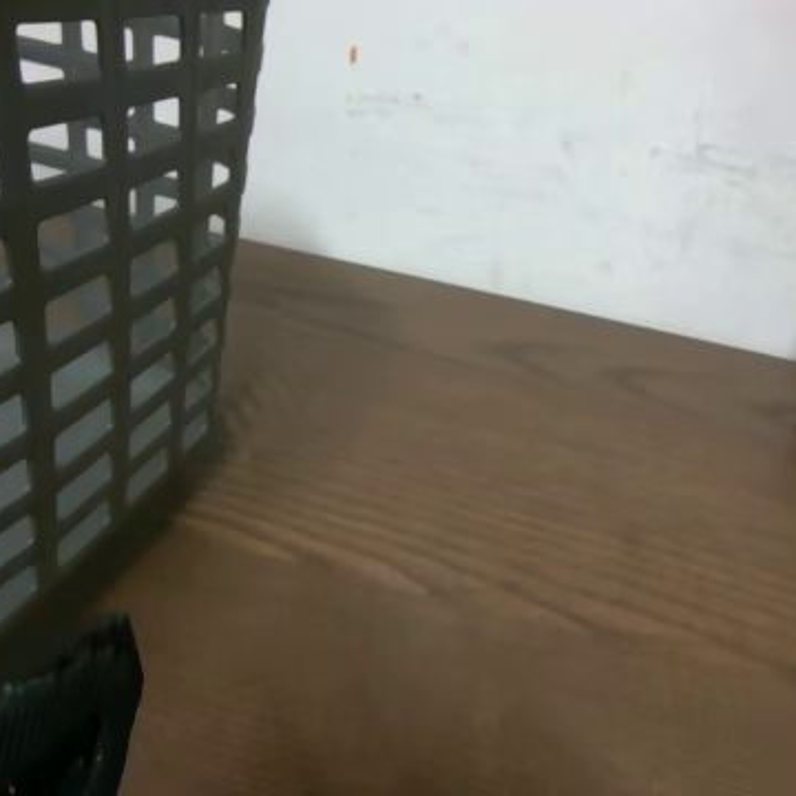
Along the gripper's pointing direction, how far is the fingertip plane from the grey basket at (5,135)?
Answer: Looks like 0.098 m.
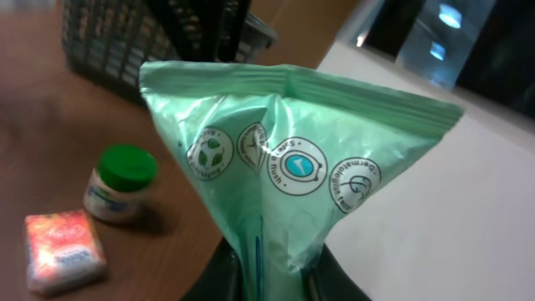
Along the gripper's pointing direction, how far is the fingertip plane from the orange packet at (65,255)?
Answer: Looks like 0.127 m.
